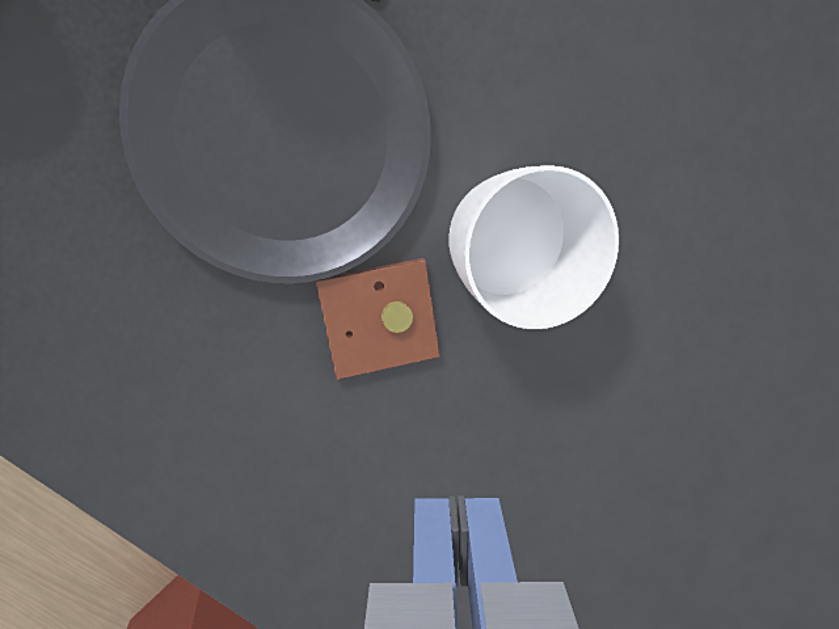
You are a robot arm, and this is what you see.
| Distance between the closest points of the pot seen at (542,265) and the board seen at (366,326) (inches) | 0.7 |
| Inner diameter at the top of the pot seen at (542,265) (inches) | 3.8 |
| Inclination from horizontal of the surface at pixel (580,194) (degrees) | 85 |
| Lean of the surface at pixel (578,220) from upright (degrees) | 8 |
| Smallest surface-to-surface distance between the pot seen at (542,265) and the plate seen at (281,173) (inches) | 1.1 |
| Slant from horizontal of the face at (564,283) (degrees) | 83 |
